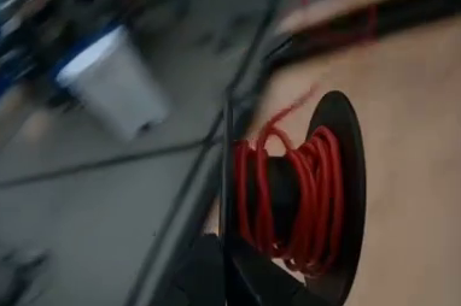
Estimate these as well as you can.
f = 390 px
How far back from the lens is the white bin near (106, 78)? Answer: approx. 2.37 m
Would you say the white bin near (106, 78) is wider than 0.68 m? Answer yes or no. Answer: no
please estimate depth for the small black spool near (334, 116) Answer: approx. 0.13 m
